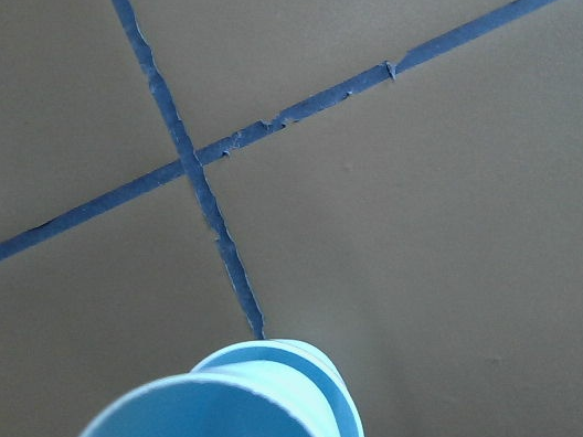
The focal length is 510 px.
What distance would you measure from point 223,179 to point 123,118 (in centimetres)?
7.2

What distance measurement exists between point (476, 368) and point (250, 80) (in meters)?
0.200

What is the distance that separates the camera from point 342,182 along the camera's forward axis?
28.2 cm

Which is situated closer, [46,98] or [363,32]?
[363,32]

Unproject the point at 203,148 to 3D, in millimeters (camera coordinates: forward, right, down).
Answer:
(294, -51, -41)

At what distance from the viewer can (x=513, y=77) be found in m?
0.275

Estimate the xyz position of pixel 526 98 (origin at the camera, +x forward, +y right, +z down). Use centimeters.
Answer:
(27.3, 12.7, -6.5)

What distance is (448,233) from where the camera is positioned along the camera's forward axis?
27.2 centimetres

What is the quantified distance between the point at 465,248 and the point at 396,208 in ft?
0.137

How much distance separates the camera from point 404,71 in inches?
11.16

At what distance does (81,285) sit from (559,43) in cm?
29.9

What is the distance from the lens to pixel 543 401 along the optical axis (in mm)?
258

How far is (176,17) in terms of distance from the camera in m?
0.305

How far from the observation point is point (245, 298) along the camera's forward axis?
283 millimetres

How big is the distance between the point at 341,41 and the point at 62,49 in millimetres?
170

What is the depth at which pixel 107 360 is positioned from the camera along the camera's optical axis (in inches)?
11.41

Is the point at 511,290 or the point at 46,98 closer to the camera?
the point at 511,290

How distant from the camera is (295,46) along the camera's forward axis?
293mm

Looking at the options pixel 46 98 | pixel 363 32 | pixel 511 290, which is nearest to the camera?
pixel 511 290

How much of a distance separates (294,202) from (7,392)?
0.196 m

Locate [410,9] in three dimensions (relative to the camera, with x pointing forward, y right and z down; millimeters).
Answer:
(286, 68, -119)

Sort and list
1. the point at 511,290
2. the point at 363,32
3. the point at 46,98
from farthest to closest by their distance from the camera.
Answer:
the point at 46,98, the point at 363,32, the point at 511,290
